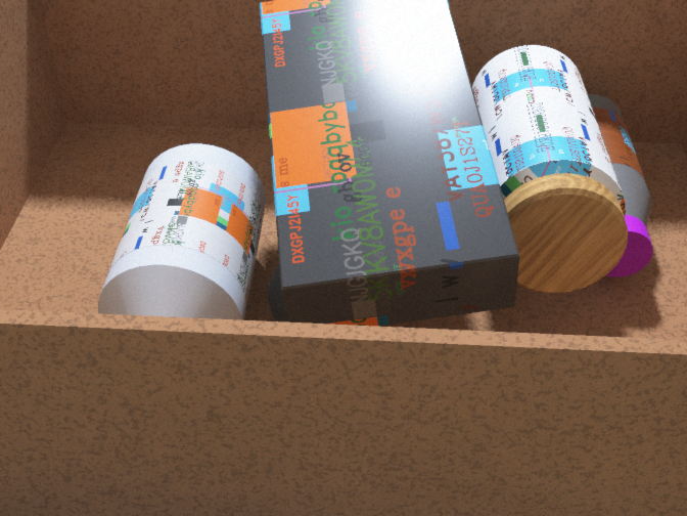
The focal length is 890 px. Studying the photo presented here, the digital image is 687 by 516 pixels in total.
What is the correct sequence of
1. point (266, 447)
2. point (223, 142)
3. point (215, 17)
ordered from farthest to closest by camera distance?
1. point (223, 142)
2. point (215, 17)
3. point (266, 447)

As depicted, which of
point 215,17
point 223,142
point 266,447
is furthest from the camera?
point 223,142

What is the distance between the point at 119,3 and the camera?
1.680ft

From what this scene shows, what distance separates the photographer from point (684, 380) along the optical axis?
267 mm

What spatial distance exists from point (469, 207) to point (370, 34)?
11.5cm

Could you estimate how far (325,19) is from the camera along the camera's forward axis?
1.404 ft

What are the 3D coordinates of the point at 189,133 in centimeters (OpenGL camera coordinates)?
(-9.7, 7.8, -55.9)

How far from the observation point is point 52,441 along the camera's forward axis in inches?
11.94

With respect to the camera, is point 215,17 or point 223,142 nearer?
point 215,17

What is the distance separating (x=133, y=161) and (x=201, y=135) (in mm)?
48

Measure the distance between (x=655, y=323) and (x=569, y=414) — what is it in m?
0.177

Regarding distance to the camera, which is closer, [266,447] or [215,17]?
[266,447]

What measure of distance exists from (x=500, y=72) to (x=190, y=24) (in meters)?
0.185

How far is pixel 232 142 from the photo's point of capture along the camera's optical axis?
55.1 centimetres

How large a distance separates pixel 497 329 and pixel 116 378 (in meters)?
0.211

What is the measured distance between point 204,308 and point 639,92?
1.021 feet

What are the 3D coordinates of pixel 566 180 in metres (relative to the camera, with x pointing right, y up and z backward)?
(0.093, 0.032, -0.372)

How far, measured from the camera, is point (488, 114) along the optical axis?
1.454 ft

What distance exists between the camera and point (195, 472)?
1.019ft

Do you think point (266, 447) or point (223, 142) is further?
point (223, 142)

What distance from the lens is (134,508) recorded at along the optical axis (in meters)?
0.327

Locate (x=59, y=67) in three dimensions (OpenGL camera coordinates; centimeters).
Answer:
(-17.4, 11.7, -54.1)

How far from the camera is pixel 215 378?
27.7 centimetres
